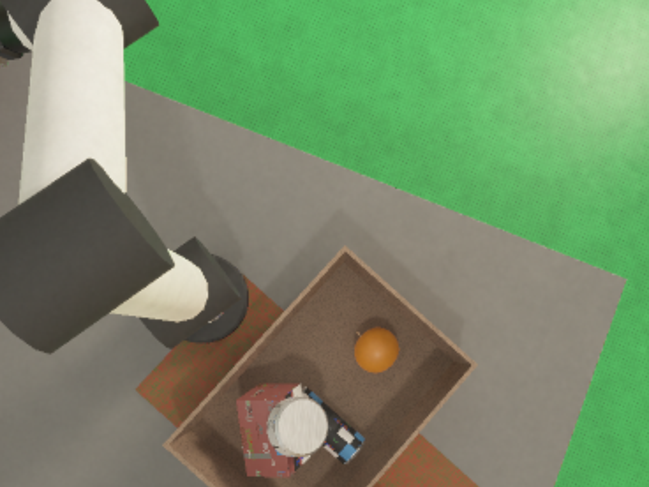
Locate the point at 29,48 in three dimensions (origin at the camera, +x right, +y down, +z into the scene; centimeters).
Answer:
(-32.4, -21.4, 88.6)

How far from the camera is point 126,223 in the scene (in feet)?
1.927

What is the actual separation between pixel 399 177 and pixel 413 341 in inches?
31.18

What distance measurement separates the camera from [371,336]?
1186mm

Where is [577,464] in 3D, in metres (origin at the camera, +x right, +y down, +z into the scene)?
(0.650, 0.569, 1.865)

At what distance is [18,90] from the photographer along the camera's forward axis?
1310mm

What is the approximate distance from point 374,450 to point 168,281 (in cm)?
57.8

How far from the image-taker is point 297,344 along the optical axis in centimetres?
124.8

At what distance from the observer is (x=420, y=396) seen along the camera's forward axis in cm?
123.5

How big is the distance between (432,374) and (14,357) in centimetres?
67.5

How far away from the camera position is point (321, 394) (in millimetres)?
1237

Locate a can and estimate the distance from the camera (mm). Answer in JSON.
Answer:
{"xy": [297, 427], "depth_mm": 1072}

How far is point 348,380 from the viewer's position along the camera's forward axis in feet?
4.067

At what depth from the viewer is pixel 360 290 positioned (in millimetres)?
1258
